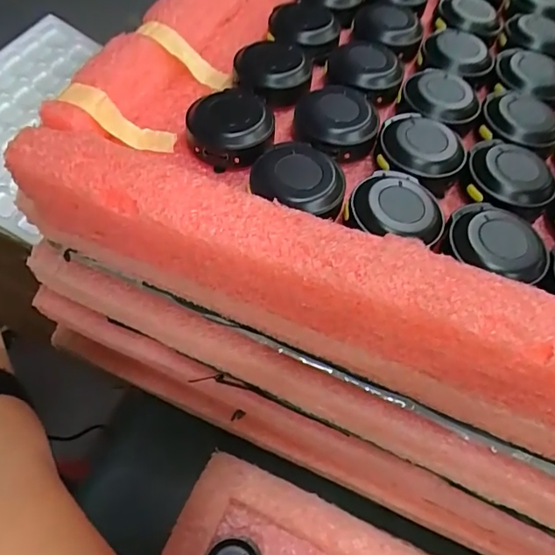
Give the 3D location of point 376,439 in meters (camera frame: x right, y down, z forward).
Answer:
(0.039, 0.064, 0.193)

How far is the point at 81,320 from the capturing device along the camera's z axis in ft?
0.772

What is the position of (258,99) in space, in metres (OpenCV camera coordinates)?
(-0.007, -0.062, 0.170)

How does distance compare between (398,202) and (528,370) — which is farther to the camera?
(398,202)

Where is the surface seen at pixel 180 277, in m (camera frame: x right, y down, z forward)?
(-0.032, 0.000, 0.162)

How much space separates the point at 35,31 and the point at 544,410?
2.898 feet

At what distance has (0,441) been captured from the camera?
0.201 meters

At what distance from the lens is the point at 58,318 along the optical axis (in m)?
0.240

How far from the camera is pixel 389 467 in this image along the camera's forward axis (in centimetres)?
21.3

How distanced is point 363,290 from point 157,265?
0.240ft

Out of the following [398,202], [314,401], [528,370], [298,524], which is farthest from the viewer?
[298,524]

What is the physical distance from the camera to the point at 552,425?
143 millimetres

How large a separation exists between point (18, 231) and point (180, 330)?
569 mm

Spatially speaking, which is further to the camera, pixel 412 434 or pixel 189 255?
pixel 412 434

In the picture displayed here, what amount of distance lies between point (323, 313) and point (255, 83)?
0.289 ft

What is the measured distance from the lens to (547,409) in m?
0.138

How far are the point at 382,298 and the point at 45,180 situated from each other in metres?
0.098

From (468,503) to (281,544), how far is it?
0.111 metres

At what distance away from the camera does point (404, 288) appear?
0.125 m

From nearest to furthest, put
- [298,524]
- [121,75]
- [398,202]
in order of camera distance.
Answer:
[398,202] → [121,75] → [298,524]

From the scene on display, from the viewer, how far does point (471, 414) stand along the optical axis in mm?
158

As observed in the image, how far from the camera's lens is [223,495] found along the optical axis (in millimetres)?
265

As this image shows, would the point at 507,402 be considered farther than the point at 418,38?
No
